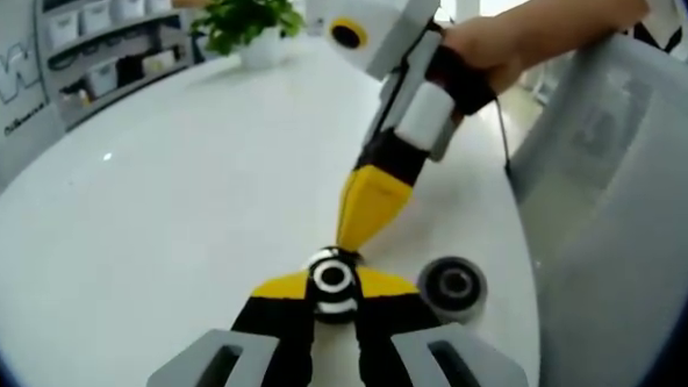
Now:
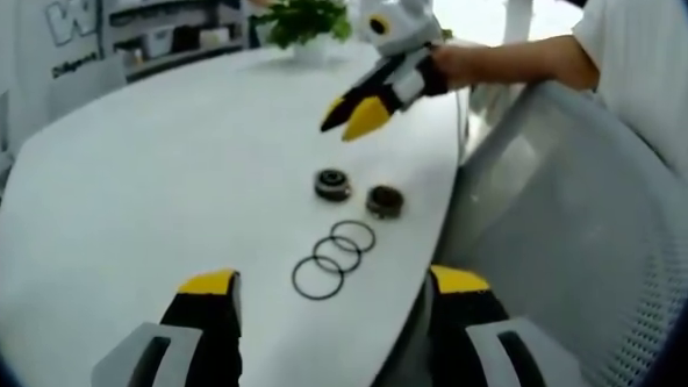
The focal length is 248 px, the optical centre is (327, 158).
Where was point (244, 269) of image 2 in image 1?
out of view
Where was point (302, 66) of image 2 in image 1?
[255, 72]
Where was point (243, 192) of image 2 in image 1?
[179, 317]
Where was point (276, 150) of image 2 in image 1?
[221, 213]
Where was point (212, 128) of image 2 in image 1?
[133, 184]
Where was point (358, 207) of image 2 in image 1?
hidden
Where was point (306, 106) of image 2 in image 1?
[260, 122]
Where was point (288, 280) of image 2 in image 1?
out of view
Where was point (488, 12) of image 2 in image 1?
out of view
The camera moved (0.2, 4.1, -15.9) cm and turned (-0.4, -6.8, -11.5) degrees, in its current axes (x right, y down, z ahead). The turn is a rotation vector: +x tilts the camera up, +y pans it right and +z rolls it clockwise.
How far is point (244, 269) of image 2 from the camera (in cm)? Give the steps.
Match in image 1: out of view, so can't triangulate
Estimated depth ~ 19.7 cm
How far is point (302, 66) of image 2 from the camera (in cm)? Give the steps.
Match in image 1: (255, 72)
Lens distortion: small
With the camera's turn undone = (255, 72) rotated by (0.4, 6.8, 11.5) degrees = (304, 63)
Disparity in y = 63 - 66 = -3 px, too small to triangulate
Estimated depth ~ 89.2 cm
